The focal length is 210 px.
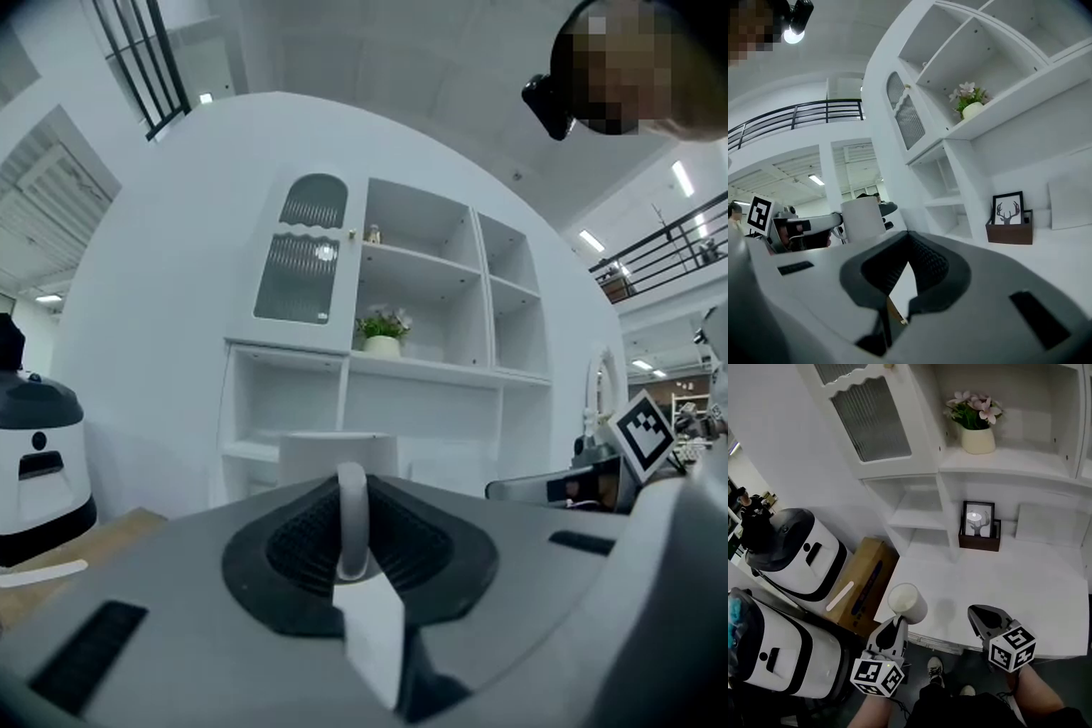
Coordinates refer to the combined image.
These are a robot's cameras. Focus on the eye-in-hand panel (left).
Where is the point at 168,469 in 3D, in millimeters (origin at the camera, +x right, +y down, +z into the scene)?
(-681, 377, 534)

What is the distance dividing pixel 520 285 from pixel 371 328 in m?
0.66

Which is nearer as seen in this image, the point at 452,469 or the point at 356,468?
the point at 356,468

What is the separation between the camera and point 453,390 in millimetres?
802

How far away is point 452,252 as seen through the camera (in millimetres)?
779

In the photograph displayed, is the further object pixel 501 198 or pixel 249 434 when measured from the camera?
pixel 501 198

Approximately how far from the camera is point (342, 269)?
1.676ft

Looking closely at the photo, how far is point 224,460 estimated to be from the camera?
412 mm

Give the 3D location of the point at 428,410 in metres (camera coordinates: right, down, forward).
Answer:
(0.239, 0.170, 0.770)

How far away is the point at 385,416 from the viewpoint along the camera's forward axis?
2.422ft

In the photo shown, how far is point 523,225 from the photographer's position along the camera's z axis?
1.10 m

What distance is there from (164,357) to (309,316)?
620mm

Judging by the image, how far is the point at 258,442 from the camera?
522 millimetres

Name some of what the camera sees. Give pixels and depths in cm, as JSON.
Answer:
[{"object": "handle", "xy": [351, 517], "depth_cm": 9.2}]

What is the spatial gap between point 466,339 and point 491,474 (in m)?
0.57

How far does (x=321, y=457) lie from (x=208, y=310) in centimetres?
81.4

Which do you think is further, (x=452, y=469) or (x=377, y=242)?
(x=452, y=469)

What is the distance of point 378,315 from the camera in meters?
0.66
